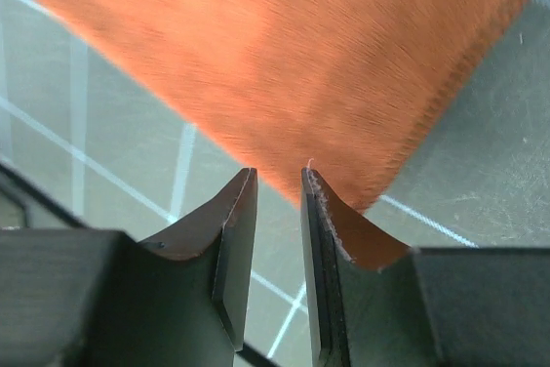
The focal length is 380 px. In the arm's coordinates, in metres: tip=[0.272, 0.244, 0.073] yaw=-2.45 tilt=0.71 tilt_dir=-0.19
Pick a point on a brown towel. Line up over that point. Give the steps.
Brown towel: at (314, 29)
Where the gripper would land: (323, 141)
Error right in the image ≈ -0.006 m
Error up in the image ≈ 0.053 m
Image right, in the arm's axes = (cos(yaw), sin(yaw)) = (cos(-2.45), sin(-2.45)) = (-0.770, -0.638)
Image up, in the arm's axes = (-sin(yaw), cos(yaw)) = (0.638, -0.770)
Move = error right * image right + error up * image up = -0.006 * (-0.770, -0.638) + 0.053 * (0.638, -0.770) = (0.038, -0.037) m
Target = tip + move = (0.272, 0.244) + (0.038, -0.037) = (0.310, 0.207) m
Length of the move = sqrt(0.038^2 + (-0.037)^2) = 0.053 m
Lined up before the move (within 0.02 m)? 0.053 >= 0.02, so no
